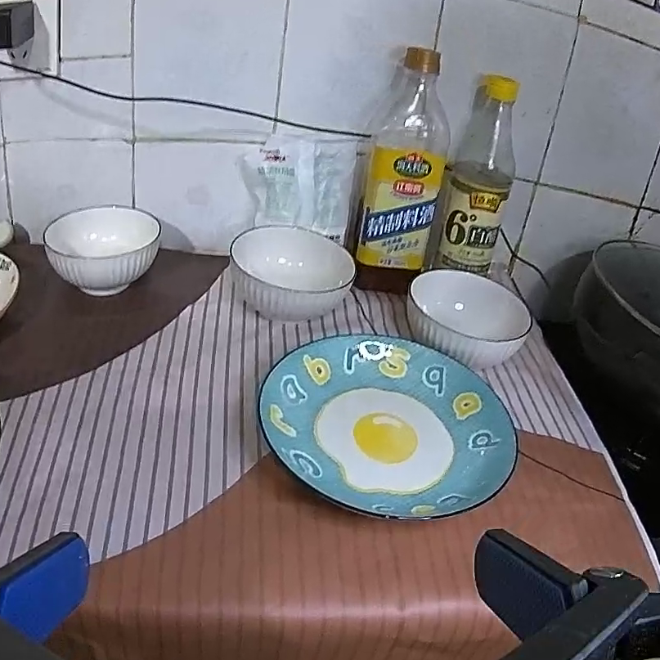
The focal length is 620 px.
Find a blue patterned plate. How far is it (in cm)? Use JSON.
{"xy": [386, 426], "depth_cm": 48.2}
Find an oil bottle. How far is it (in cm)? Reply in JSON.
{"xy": [409, 134], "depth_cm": 54.3}
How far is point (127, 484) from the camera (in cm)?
42.5
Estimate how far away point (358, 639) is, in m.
0.37
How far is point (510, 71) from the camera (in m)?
0.54
